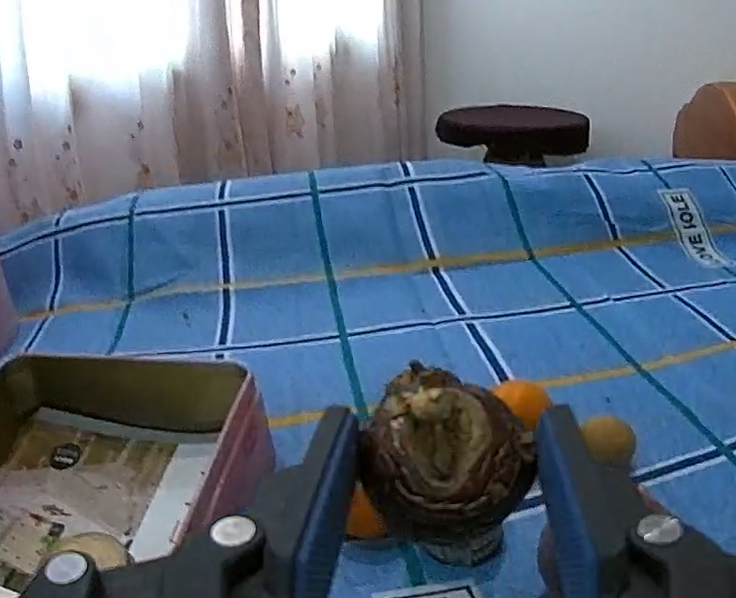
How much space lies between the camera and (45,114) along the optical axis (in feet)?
3.187

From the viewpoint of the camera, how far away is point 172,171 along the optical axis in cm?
133.1

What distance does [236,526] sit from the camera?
0.082 metres

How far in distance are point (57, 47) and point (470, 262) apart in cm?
100.9

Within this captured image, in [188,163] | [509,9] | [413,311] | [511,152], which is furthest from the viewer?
[509,9]

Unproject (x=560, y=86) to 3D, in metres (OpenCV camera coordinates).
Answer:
(0.845, -0.952, 2.337)

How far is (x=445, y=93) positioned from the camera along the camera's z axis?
254.3 centimetres

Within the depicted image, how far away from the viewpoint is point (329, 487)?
0.096 metres

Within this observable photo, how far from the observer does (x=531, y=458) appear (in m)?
0.116

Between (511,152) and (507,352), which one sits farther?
(511,152)

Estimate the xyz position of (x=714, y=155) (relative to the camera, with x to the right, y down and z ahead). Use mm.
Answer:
(970, -406, 1369)

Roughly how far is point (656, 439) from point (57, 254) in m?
0.462

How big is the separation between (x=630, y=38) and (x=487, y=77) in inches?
26.89

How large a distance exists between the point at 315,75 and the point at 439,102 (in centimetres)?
92.7

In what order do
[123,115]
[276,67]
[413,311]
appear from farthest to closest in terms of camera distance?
1. [276,67]
2. [123,115]
3. [413,311]

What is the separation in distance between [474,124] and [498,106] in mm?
395

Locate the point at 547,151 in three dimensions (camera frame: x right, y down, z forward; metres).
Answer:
(0.677, -0.563, 2.061)

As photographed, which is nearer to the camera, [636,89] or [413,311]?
[413,311]

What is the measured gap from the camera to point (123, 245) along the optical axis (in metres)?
0.438

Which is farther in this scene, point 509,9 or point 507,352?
point 509,9

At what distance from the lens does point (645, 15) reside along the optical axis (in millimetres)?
2045

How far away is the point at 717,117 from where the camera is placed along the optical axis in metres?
1.337

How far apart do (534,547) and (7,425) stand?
0.265m
